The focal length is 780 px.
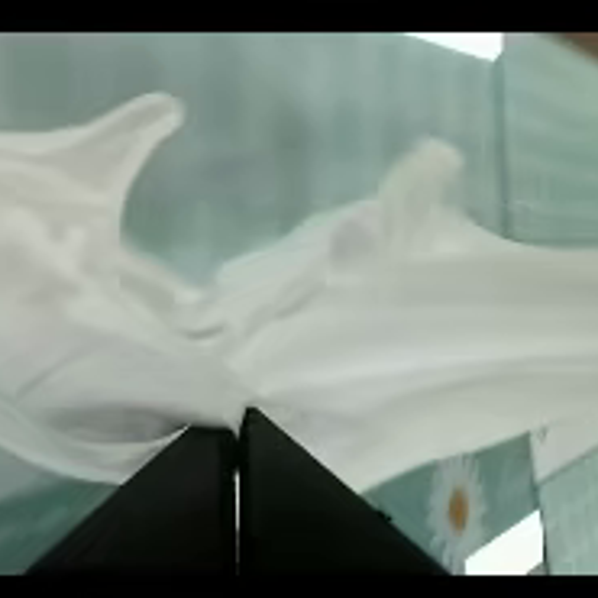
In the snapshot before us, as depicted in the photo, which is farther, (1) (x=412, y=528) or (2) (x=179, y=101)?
(1) (x=412, y=528)

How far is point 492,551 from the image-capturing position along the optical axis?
2.674 ft

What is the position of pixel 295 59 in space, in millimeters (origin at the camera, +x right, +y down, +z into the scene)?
(-3, -182, 595)

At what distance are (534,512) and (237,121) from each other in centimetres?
59.6

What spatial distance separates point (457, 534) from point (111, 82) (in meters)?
0.543

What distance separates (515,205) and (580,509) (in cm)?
40.2

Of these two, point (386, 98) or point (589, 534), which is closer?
point (386, 98)

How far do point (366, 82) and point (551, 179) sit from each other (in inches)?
14.66

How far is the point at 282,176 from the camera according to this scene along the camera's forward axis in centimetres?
59.2

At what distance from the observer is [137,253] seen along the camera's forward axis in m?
0.485

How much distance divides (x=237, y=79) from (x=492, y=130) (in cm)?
39.4

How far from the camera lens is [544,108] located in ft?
3.136

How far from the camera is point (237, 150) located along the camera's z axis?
1.811 ft

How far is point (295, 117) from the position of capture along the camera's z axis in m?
0.598

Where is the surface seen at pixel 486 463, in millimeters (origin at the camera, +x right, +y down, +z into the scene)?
(197, 174, 826)

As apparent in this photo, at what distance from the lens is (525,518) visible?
878mm

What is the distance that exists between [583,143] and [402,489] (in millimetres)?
568

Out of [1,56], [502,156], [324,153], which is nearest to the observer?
[1,56]

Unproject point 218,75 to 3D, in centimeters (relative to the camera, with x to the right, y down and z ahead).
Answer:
(-5.5, -15.2, 53.1)

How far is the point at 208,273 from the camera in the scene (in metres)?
0.530

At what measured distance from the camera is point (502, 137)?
0.864 m

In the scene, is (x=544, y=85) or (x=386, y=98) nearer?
(x=386, y=98)

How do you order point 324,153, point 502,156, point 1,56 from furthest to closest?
point 502,156
point 324,153
point 1,56
